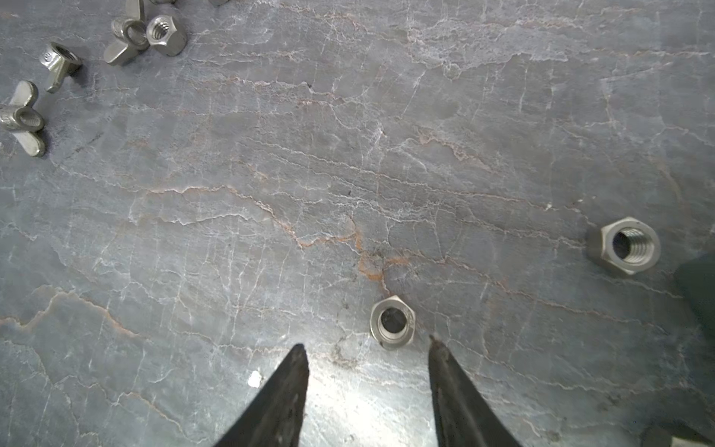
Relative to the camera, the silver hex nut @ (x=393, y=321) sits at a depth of 14.4 centimeters.
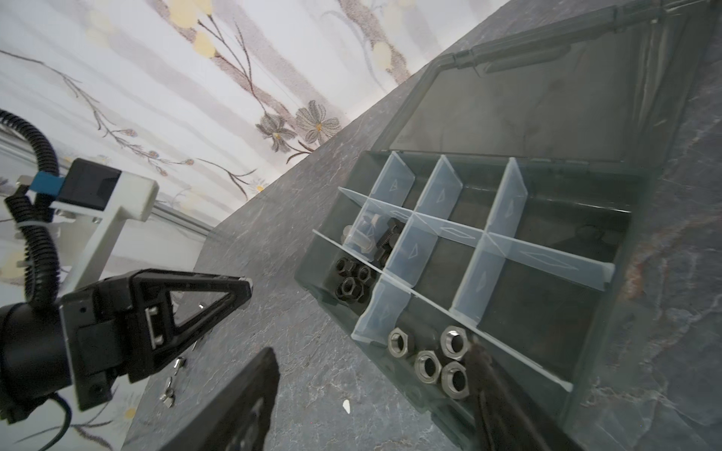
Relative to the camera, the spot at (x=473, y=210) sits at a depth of 26.8 centimeters.
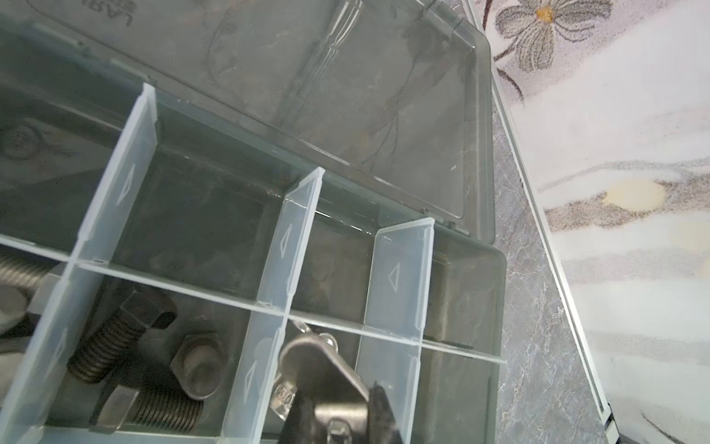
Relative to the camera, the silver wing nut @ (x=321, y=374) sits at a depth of 9.3 centimeters.
